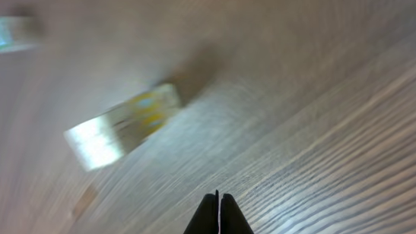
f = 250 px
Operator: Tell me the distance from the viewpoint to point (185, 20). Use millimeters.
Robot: Depth: 206 millimeters.
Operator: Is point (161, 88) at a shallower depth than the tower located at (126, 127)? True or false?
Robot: False
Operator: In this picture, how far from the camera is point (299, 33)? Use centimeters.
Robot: Close to 17.6 centimeters.
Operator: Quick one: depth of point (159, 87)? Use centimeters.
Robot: Roughly 21.2 centimeters from the viewpoint.
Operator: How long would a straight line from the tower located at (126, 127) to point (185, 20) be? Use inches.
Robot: Looks like 4.0 inches.
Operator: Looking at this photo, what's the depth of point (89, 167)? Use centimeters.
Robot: Depth: 31.8 centimeters.
